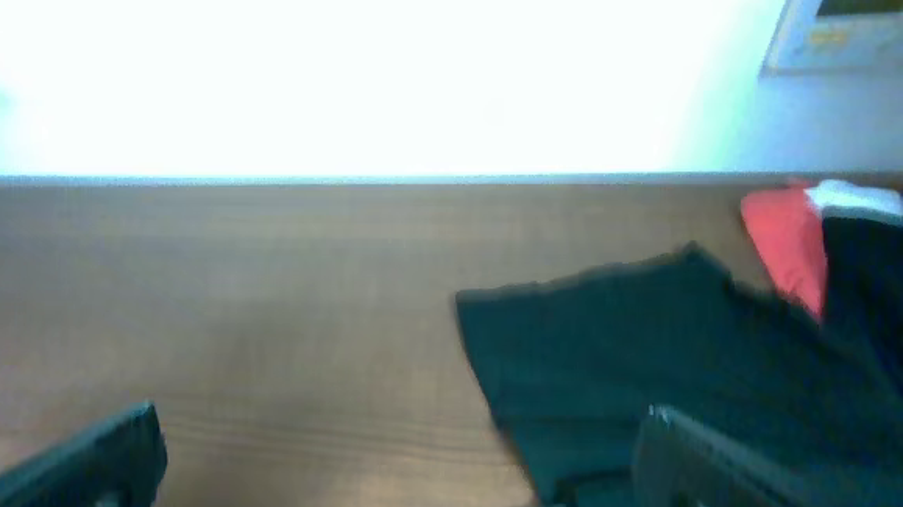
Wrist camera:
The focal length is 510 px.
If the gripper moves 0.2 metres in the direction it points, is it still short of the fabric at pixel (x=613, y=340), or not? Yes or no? Yes.
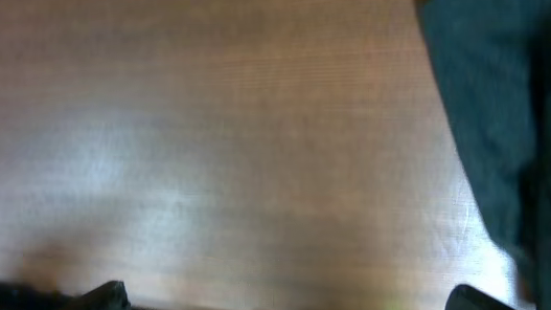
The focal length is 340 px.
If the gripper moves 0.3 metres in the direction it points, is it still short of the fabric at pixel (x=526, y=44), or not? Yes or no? No.
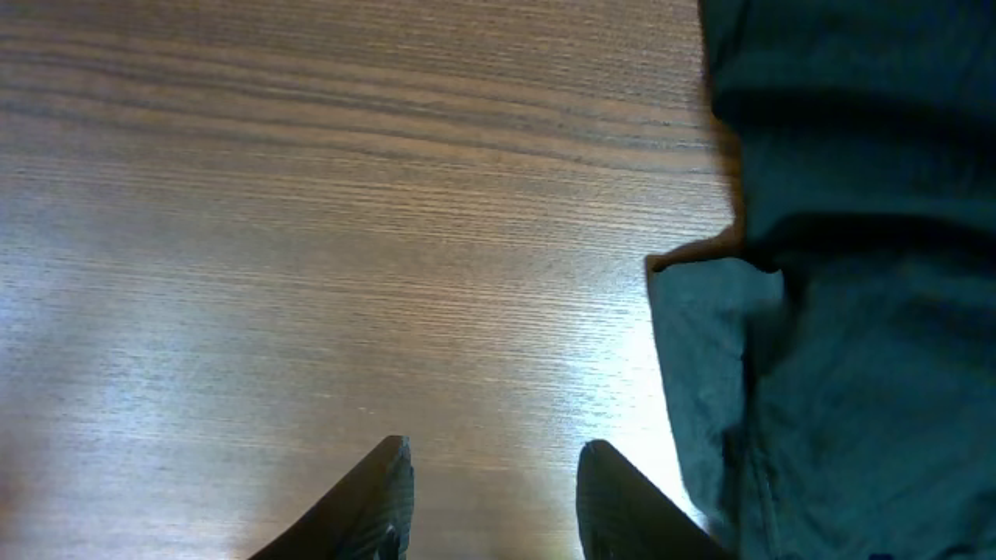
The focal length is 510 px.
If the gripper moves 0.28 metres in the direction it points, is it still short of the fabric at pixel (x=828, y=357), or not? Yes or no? No.
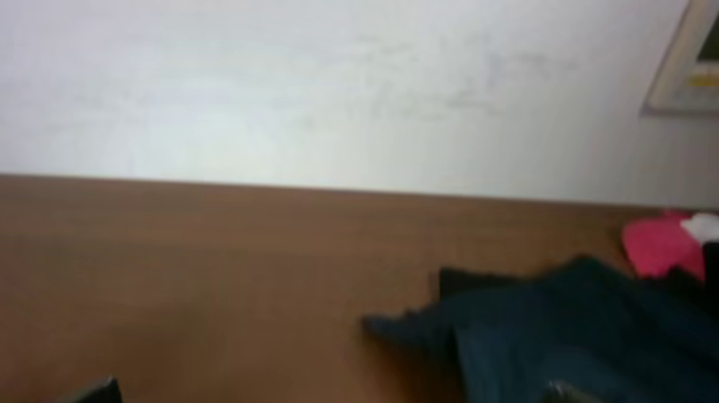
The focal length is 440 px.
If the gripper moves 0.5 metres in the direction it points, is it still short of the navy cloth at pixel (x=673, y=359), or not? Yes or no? No.
